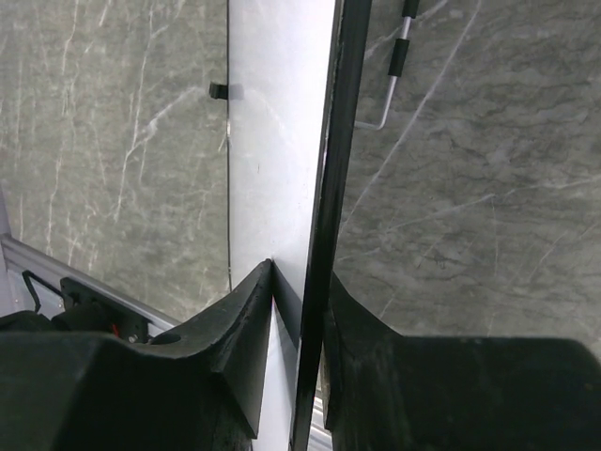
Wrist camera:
From the look of it, the surface at (143,229) is 493 millimeters from the camera.
The picture puts the surface at (263,323) at a depth of 128 millimeters.
The distance between the camera and the surface at (400,60) comes out to 283 millimeters.
Seen from the camera, the surface at (540,187) lies at a depth of 266 millimeters.
